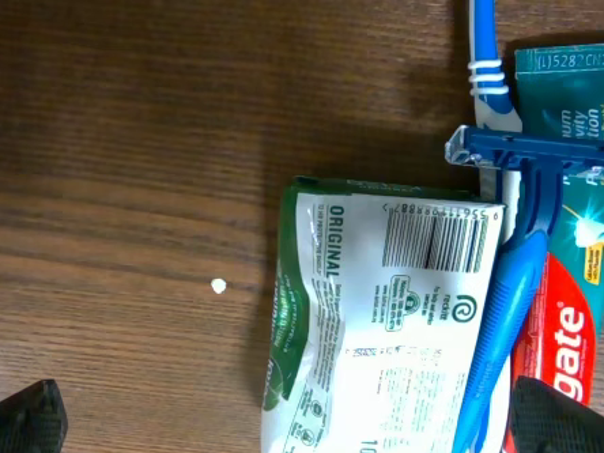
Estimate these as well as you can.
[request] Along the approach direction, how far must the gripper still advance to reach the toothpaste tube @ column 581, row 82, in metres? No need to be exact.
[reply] 0.05 m
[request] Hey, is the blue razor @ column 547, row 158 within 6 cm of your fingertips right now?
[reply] no
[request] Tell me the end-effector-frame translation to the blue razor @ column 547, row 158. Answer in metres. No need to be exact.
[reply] right: 0.07 m, up: 0.05 m, forward: 0.04 m
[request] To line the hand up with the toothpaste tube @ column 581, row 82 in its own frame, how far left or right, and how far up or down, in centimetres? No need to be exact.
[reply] right: 8 cm, up: 6 cm
